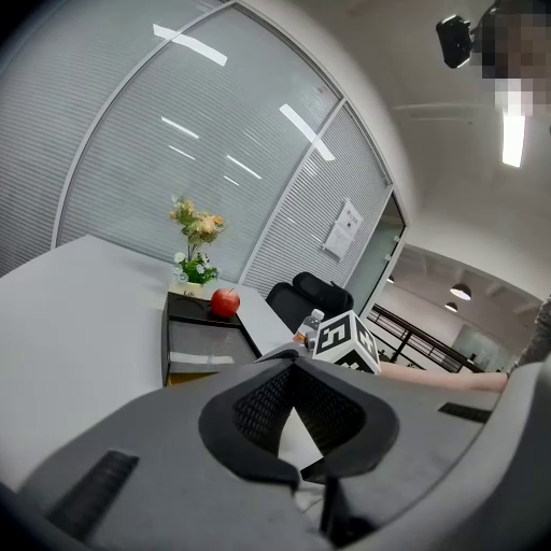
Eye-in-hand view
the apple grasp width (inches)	3.1
